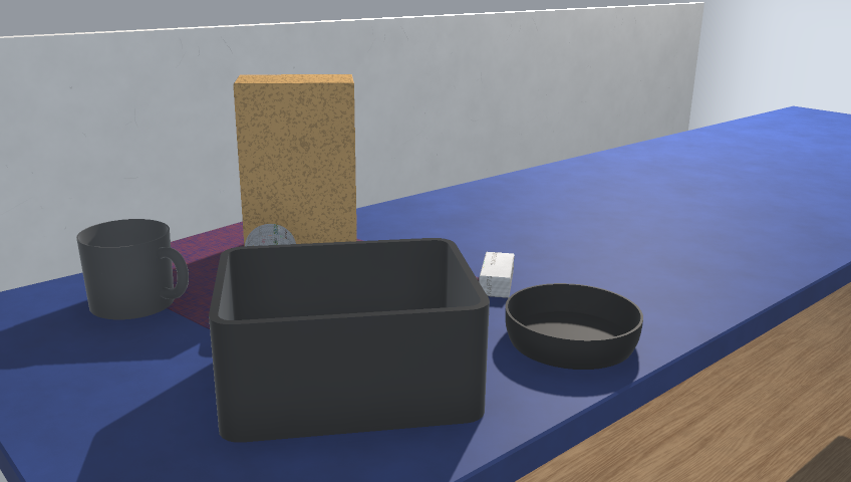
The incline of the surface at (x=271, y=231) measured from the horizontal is 5 degrees.
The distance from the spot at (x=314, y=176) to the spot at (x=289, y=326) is 14 inches.
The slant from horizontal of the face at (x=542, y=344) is 86 degrees.
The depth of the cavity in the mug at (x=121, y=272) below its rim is 3 inches.
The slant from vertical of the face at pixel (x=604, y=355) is 10 degrees.
